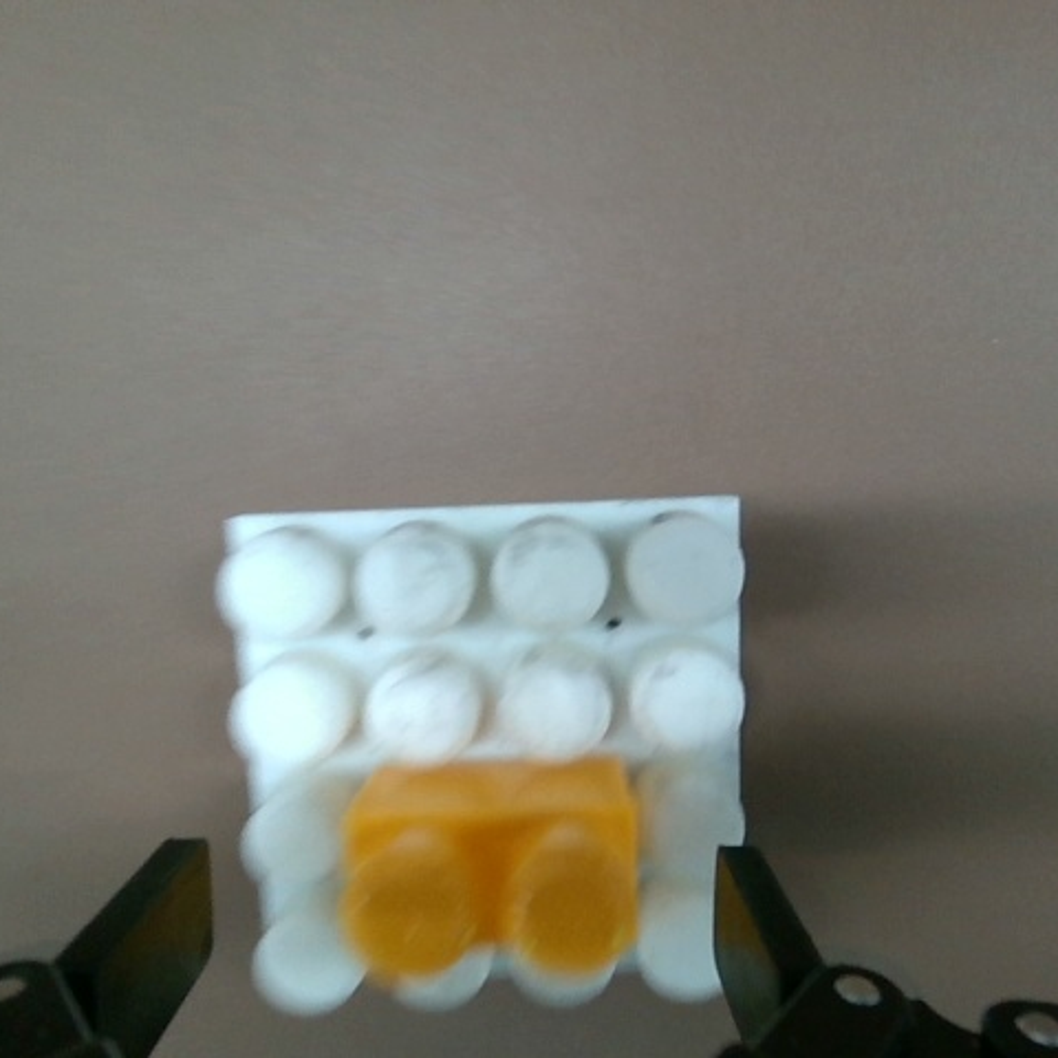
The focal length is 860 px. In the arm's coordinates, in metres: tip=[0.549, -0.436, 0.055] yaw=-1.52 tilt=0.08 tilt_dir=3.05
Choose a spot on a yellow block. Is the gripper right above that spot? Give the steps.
Yellow block: pixel (492, 860)
Spot straight below the gripper: (476, 791)
Error right in the image ≈ 0.003 m
Error up in the image ≈ -0.013 m
Image right, in the arm's axes = (cos(yaw), sin(yaw)) = (cos(-1.52), sin(-1.52)) = (0.051, -0.999)
Image up, in the arm's axes = (-sin(yaw), cos(yaw)) = (0.999, 0.051)
Move = error right · image right + error up · image up = 0.003 · (0.051, -0.999) + (-0.013) · (0.999, 0.051) = (-0.013, -0.004) m
Goal = tip + move = (0.549, -0.436) + (-0.013, -0.004) = (0.536, -0.440) m
Length of the move = √((-0.013)² + (-0.004)²) = 0.014 m
Lined up (within 0.02 m)? 0.014 < 0.02, so yes
